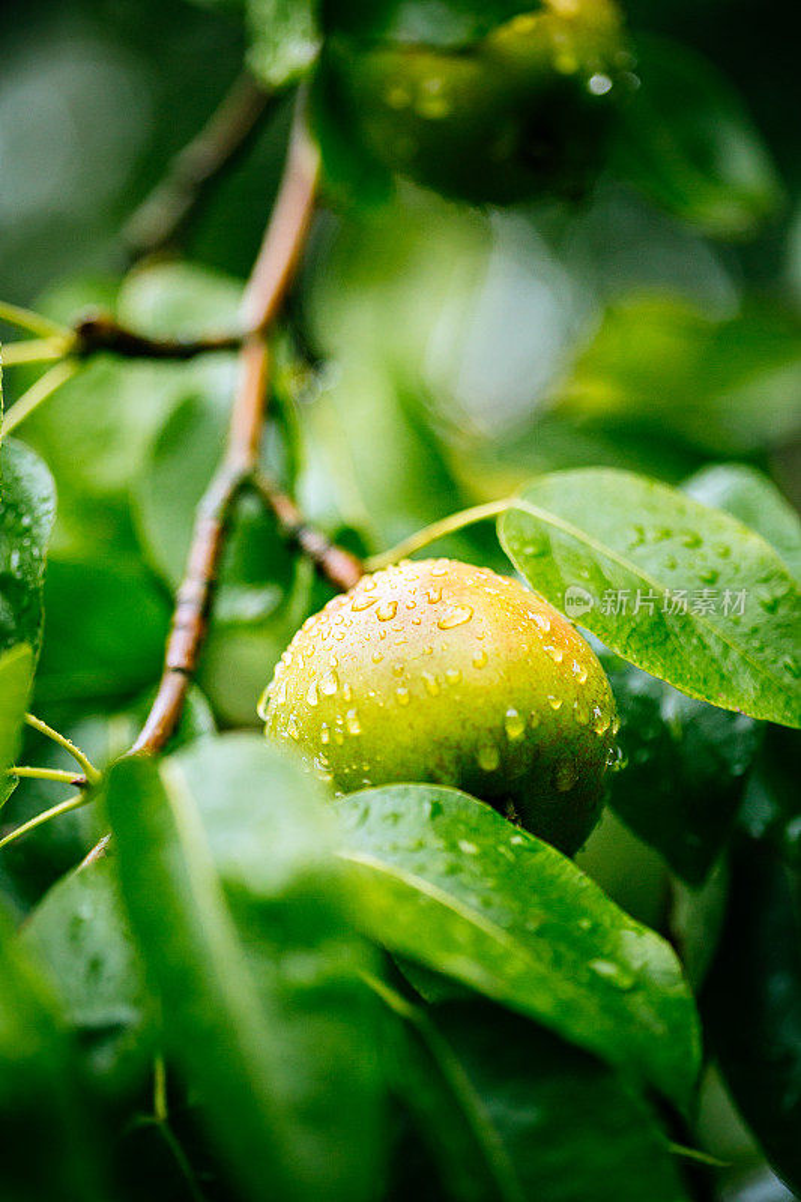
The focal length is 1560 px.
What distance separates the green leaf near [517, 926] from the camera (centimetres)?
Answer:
The green leaf near [517, 926] sits about 23.8 cm away.
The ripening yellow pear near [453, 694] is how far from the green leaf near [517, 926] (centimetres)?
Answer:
~4.4 cm
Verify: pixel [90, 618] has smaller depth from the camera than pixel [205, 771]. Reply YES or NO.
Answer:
NO
